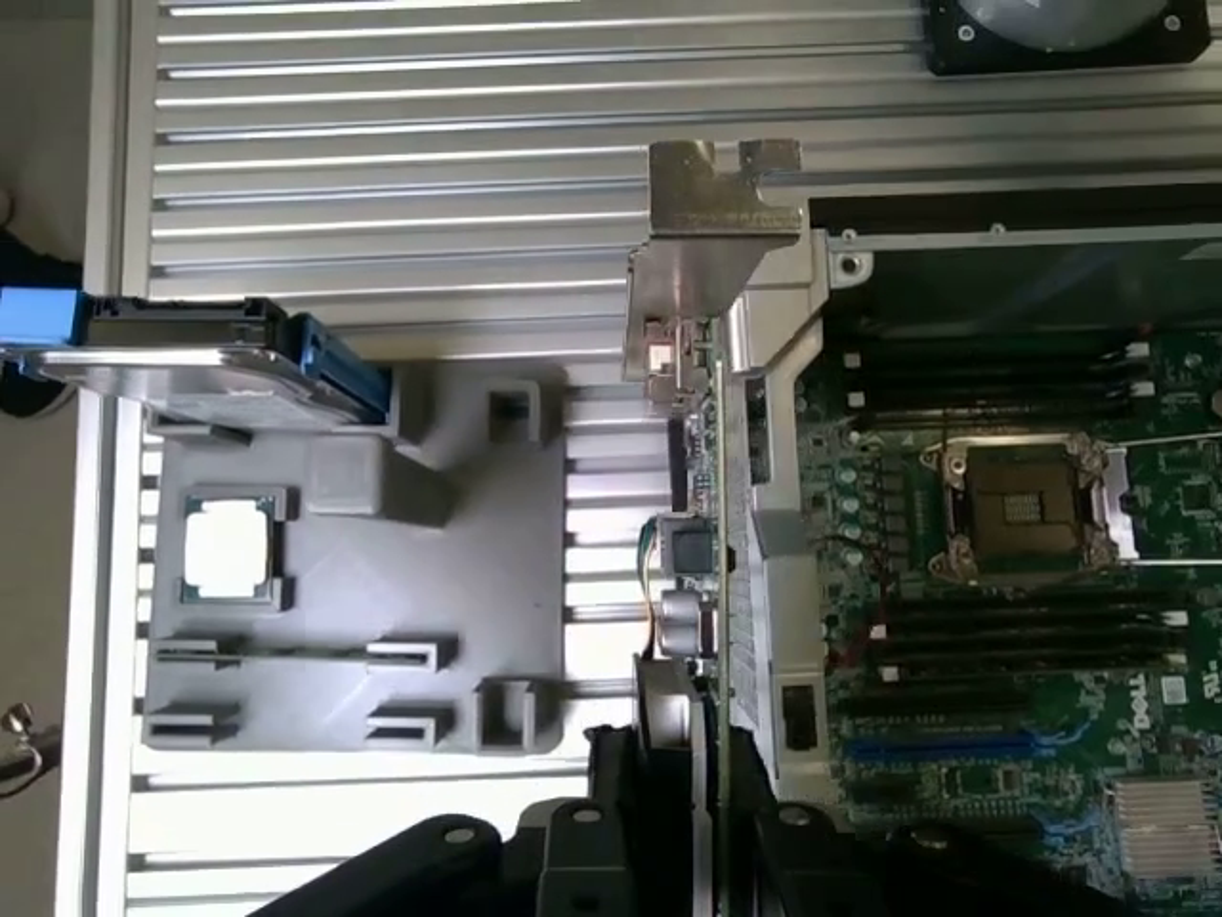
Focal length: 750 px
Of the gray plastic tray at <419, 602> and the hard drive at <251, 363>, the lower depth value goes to the hard drive.
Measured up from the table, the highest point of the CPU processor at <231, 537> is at 2.3cm.
